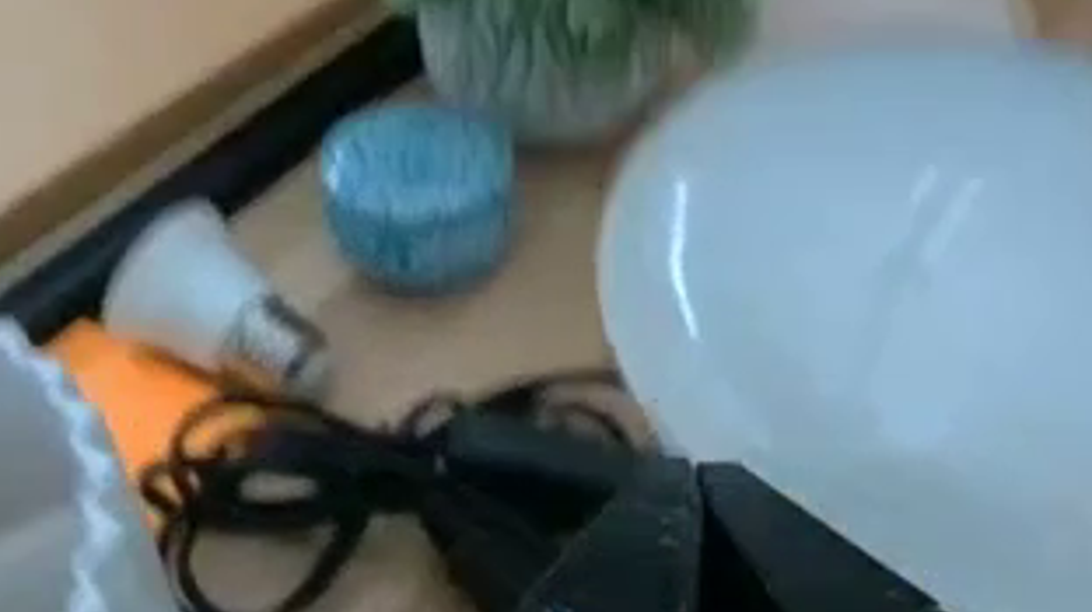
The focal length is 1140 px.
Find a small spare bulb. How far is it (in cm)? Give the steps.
Position in the image: (215, 299)
Edges: (126, 251), (317, 330)
Size in pixels = sqrt((317 - 126)^2 + (330 - 251)^2) = 207 px
Physical size ≈ 5.6 cm
Distance = focal length * physical size / size in pixels = 1140 * 5.6 / 207 = 30.8 cm
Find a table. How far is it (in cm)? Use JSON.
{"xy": [540, 278], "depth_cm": 37.1}
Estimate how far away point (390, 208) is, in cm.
33.6
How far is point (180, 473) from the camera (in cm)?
27.2
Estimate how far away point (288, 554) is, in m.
0.30
